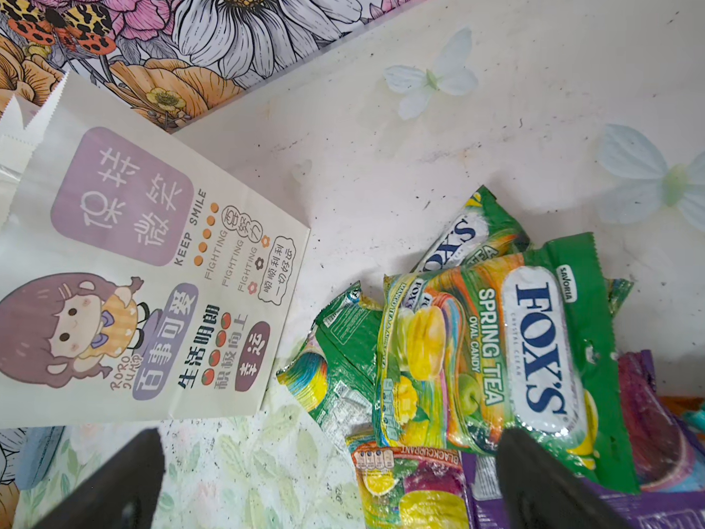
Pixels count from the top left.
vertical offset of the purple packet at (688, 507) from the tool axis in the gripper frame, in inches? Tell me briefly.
Move 4.1 in down.
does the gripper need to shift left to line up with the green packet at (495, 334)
no
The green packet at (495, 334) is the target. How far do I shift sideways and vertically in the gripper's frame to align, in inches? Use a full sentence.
It's 4.3 in right and 2.7 in down in the gripper's frame.
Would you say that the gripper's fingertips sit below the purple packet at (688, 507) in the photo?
No.
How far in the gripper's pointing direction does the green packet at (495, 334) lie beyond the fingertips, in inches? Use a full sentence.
In the pointing direction, the distance still to close between the jaws and the green packet at (495, 334) is 4.9 in.
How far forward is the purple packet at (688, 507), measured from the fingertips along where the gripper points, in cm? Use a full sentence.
The forward offset of the purple packet at (688, 507) from the gripper's fingertips along the tool axis is 4.3 cm.
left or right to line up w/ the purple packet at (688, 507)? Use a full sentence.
With the gripper as reference, the purple packet at (688, 507) sits to the right.
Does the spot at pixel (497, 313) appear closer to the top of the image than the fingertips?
Yes.
